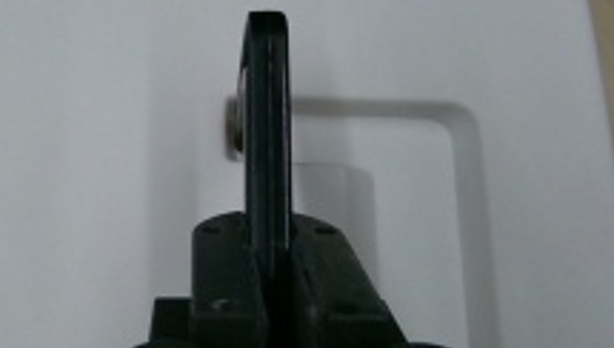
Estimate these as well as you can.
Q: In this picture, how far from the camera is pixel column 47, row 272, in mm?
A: 142 millimeters, roughly.
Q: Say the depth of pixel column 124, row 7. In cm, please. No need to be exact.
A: 17 centimeters.
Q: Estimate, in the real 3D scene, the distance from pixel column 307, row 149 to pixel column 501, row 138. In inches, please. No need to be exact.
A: I'd say 2 inches.
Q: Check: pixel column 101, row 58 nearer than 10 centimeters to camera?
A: No
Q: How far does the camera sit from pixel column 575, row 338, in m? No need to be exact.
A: Around 0.16 meters.
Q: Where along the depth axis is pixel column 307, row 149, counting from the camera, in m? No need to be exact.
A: Looks like 0.18 meters.
